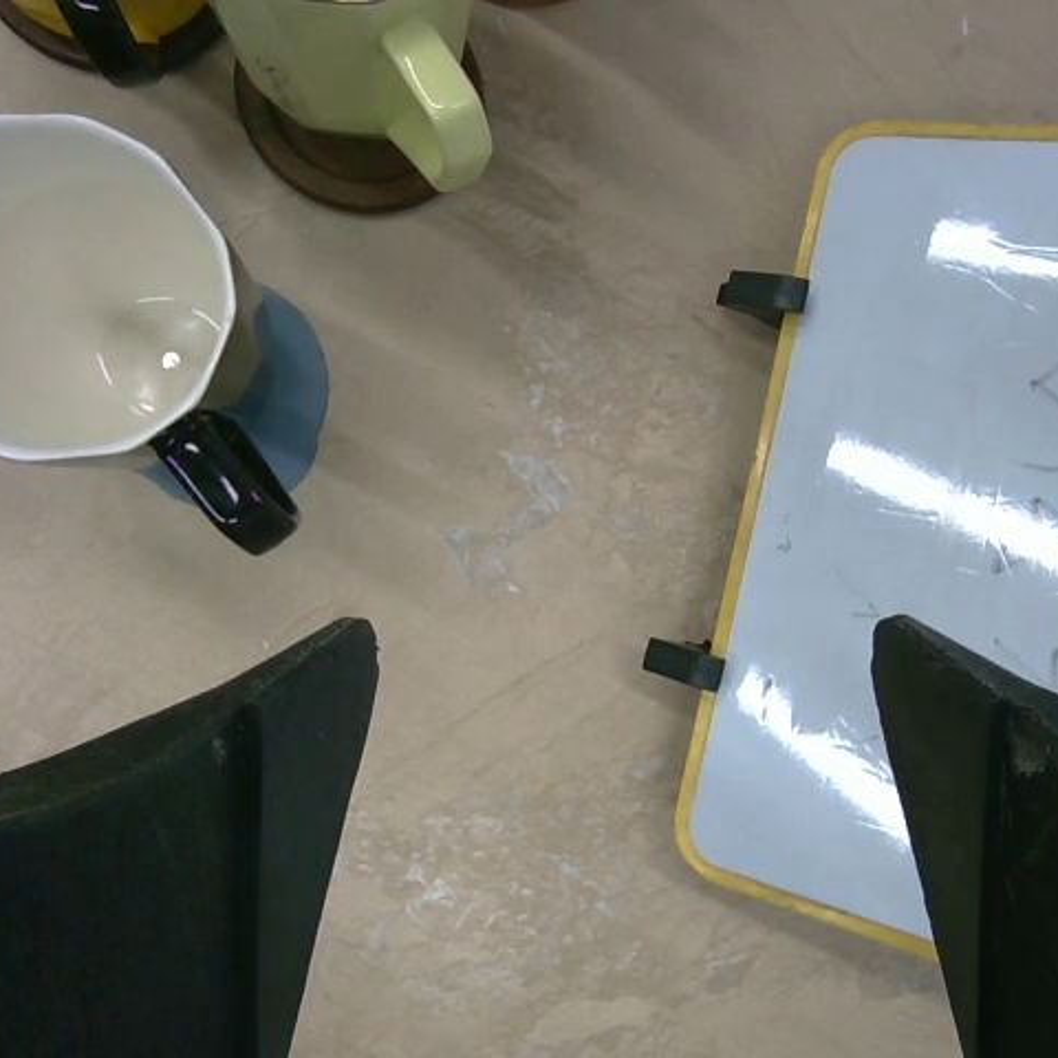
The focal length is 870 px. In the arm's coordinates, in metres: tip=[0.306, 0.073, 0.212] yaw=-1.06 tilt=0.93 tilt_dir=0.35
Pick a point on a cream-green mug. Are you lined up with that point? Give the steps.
Cream-green mug: pixel (353, 67)
Where the gripper would land, going straight down: (521, 588)
Error right in the image ≈ -0.057 m
Error up in the image ≈ 0.152 m
Image right, in the arm's axes = (cos(yaw), sin(yaw)) = (cos(-1.06), sin(-1.06)) = (0.489, -0.872)
Image up, in the arm's axes = (-sin(yaw), cos(yaw)) = (0.872, 0.489)
Move = error right · image right + error up · image up = -0.057 · (0.489, -0.872) + 0.152 · (0.872, 0.489) = (0.105, 0.124) m
Goal = tip + move = (0.306, 0.073) + (0.105, 0.124) = (0.411, 0.197) m
Distance to move = √(0.105² + 0.124²) = 0.162 m
Lined up (within 0.02 m)? 0.162 ≥ 0.02, so no
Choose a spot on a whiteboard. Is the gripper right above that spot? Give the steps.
Whiteboard: pixel (1048, 435)
Where the gripper would land, going straight down: (521, 588)
Error right in the image ≈ 0.176 m
Error up in the image ≈ 0.055 m
Image right, in the arm's axes = (cos(yaw), sin(yaw)) = (cos(-1.06), sin(-1.06)) = (0.489, -0.872)
Image up, in the arm's axes = (-sin(yaw), cos(yaw)) = (0.872, 0.489)
Move = error right · image right + error up · image up = 0.176 · (0.489, -0.872) + 0.055 · (0.872, 0.489) = (0.134, -0.127) m
Goal = tip + move = (0.306, 0.073) + (0.134, -0.127) = (0.440, -0.054) m
Distance to move = √(0.134² + (-0.127)²) = 0.185 m
Lined up (within 0.02 m)? 0.185 ≥ 0.02, so no
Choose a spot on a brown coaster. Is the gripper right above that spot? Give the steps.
Brown coaster: pixel (358, 175)
Where the gripper would land, going straight down: (521, 588)
Error right in the image ≈ -0.063 m
Error up in the image ≈ 0.156 m
Image right, in the arm's axes = (cos(yaw), sin(yaw)) = (cos(-1.06), sin(-1.06)) = (0.489, -0.872)
Image up, in the arm's axes = (-sin(yaw), cos(yaw)) = (0.872, 0.489)
Move = error right · image right + error up · image up = -0.063 · (0.489, -0.872) + 0.156 · (0.872, 0.489) = (0.105, 0.131) m
Goal = tip + move = (0.306, 0.073) + (0.105, 0.131) = (0.411, 0.204) m
Distance to move = √(0.105² + 0.131²) = 0.168 m
Lined up (within 0.02 m)? 0.168 ≥ 0.02, so no
